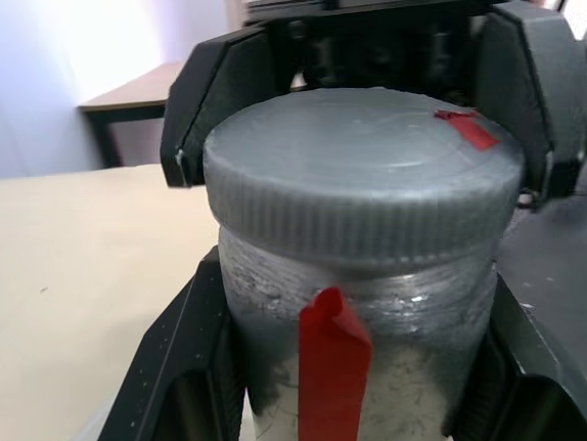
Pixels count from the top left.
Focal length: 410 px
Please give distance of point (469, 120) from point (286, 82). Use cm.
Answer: 6.1 centimeters.
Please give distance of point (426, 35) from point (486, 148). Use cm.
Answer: 5.5 centimeters.
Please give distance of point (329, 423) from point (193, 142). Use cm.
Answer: 5.1 centimeters.
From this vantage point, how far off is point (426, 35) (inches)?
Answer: 4.0 inches.
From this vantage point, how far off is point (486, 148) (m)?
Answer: 0.059 meters.
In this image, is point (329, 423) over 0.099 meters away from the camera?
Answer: No.
